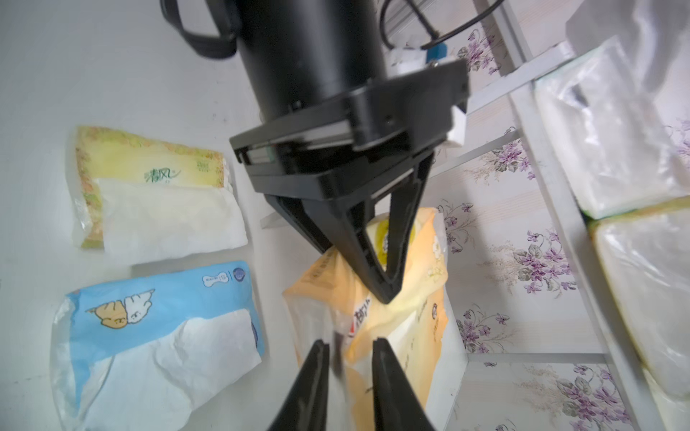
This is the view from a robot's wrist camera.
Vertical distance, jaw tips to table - 243 mm.
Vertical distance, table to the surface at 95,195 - 37 mm.
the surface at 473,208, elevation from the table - 202 mm.
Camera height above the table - 315 mm.
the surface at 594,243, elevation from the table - 335 mm.
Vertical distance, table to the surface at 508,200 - 272 mm.
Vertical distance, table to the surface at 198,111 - 0 mm.
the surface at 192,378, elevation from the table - 65 mm.
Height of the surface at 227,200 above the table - 44 mm.
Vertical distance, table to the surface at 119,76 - 0 mm.
